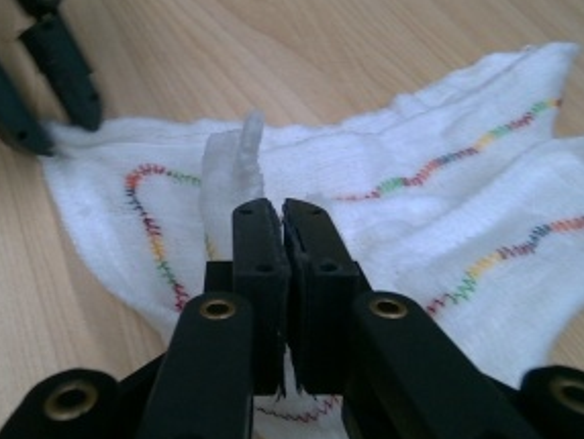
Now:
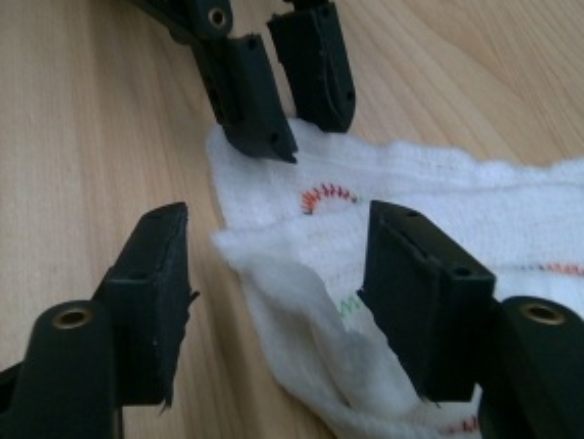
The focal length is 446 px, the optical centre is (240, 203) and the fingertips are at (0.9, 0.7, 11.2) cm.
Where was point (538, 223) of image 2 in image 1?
[321, 167]
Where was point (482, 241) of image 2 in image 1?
[277, 190]
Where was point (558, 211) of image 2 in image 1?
[339, 155]
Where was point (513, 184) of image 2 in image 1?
[303, 140]
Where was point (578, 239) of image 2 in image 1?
[354, 175]
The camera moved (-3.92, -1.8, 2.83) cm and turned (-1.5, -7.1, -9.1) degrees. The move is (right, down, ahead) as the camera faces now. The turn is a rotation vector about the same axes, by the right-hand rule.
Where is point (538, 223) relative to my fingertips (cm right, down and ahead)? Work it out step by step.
Match in image 1: (321, 167)
Lens distortion: small
Without the rotation = (321, 167) rotated by (1.5, 7.1, 9.1) degrees = (386, 172)
Disparity in x = 386 − 538 = -152 px
Pixels from centre = 386 − 240 = 146 px
Depth = (focal length × move right − pixels from centre × move ahead) ÷ disparity = (446 × (-3.92) − 146 × 2.83) ÷ (-152) = (-1748.32 − 413.18) ÷ (-152) = -2161.5 ÷ (-152) = 14.2 cm
Right of the camera = (x − centre x) × depth ÷ focal length = (538 − 240) × 14.2 ÷ 446 = 9.5 cm
Down from the camera = (y − centre y) × depth ÷ focal length = (223 − 203) × 14.2 ÷ 446 = 0.6 cm
Offset = (right, down, depth) − fingertips = (9.5, 0.6, 14.2) − (0.9, 0.7, 11.2) = (8.6, -0.1, 3.0) cm
Would the fingertips close on that exact spot? no
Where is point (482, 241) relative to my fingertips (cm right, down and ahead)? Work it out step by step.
Match in image 1: (277, 190)
Lens distortion: small
Without the rotation = (277, 190) rotated by (1.5, 7.1, 9.1) degrees = (336, 189)
Disparity in x = 336 − 482 = -146 px
Pixels from centre = 336 − 240 = 96 px
Depth = (focal length × move right − pixels from centre × move ahead) ÷ disparity = (446 × (-3.92) − 96 × 2.83) ÷ (-146) = (-1748.32 − 271.68) ÷ (-146) = -2020 ÷ (-146) = 13.8 cm
Right of the camera = (x − centre x) × depth ÷ focal length = (482 − 240) × 13.8 ÷ 446 = 7.5 cm
Down from the camera = (y − centre y) × depth ÷ focal length = (241 − 203) × 13.8 ÷ 446 = 1.2 cm
Offset = (right, down, depth) − fingertips = (7.5, 1.2, 13.8) − (0.9, 0.7, 11.2) = (6.6, 0.5, 2.6) cm
Would the fingertips close on that exact spot? no
